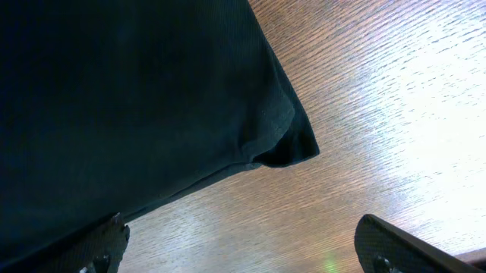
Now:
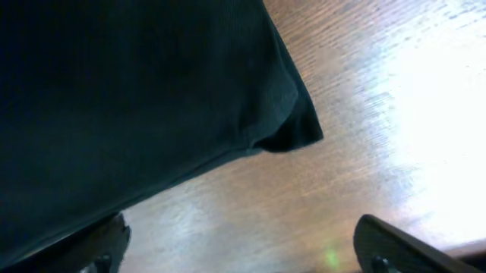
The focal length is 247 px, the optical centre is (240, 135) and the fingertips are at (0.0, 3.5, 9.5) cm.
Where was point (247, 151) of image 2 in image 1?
[247, 165]
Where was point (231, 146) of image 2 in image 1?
[232, 161]
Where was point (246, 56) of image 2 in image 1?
[245, 78]
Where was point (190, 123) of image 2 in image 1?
[193, 139]
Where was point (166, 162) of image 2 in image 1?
[169, 176]
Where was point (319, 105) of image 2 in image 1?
[315, 122]
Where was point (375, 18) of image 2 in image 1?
[365, 42]
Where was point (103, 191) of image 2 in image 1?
[108, 204]
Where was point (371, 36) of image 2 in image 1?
[362, 58]
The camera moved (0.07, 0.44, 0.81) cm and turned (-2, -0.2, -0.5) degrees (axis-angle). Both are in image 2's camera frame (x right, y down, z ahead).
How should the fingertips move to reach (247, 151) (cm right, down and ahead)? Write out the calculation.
Match in image 1: (247, 165)
Lens distortion: small
Corrected for the turn = (247, 165) rotated by (2, 0.2, 0.5) degrees = (248, 156)
Parallax in y = 156 - 151 = 5 px, too small to triangulate
Estimated depth ≈ 17.1 cm
Right of the camera = (x - centre x) · depth / focal length = (247 - 240) · 17.1 / 247 = 0.5 cm
Down from the camera = (y - centre y) · depth / focal length = (151 - 135) · 17.1 / 247 = 1.1 cm
Offset = (right, down, depth) - fingertips = (0.5, 1.1, 17.1) - (0.0, 3.5, 9.5) = (0.5, -2.4, 7.6) cm
Between the fingers? no
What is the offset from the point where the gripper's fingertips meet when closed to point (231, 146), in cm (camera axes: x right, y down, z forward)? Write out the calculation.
Match in image 1: (232, 161)
Lens distortion: small
Corrected for the turn = (232, 161) rotated by (2, 0.2, 0.5) degrees = (233, 152)
Parallax in y = 152 - 146 = 6 px, too small to triangulate
Estimated depth ≈ 16.9 cm
Right of the camera = (x - centre x) · depth / focal length = (231 - 240) · 16.9 / 247 = -0.6 cm
Down from the camera = (y - centre y) · depth / focal length = (146 - 135) · 16.9 / 247 = 0.8 cm
Offset = (right, down, depth) - fingertips = (-0.6, 0.8, 16.9) - (0.0, 3.5, 9.5) = (-0.6, -2.7, 7.4) cm
Between the fingers? no
